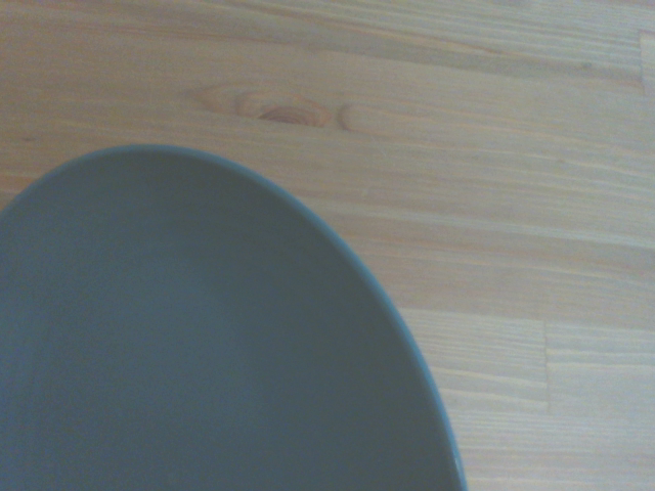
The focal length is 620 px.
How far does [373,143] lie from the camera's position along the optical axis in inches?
13.28

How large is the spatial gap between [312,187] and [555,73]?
0.532 ft

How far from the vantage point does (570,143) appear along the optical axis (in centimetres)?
36.1

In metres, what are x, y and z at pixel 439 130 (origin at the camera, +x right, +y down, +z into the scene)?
(0.062, -0.064, 0.346)

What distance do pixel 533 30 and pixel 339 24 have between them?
11.6cm

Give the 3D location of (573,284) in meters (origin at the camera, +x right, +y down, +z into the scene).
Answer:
(0.134, 0.021, 0.343)

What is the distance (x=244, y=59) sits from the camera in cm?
33.3

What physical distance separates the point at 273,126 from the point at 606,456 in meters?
0.241

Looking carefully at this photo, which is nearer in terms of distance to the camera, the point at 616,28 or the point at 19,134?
the point at 19,134

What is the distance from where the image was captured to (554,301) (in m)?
0.338

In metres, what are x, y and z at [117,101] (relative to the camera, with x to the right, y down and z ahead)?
(-0.106, -0.073, 0.316)

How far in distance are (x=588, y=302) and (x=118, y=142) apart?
0.857ft

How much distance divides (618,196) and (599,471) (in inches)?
6.00

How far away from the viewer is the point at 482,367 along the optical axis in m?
0.320

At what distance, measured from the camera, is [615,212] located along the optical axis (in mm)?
359

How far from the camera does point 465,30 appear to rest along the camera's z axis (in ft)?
1.177

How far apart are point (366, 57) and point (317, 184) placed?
0.080 metres

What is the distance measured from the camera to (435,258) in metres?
0.330

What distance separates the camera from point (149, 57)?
1.062 ft
